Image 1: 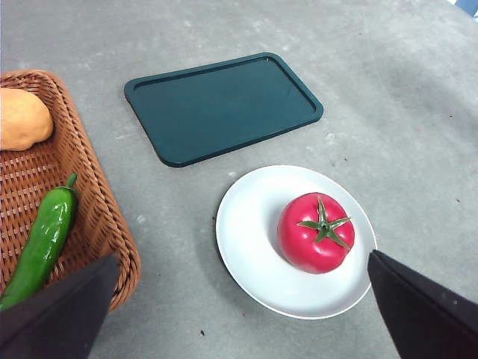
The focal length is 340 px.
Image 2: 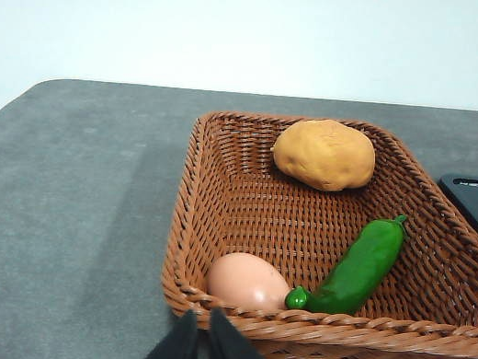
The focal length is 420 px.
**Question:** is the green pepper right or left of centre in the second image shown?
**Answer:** right

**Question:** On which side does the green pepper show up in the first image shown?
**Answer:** left

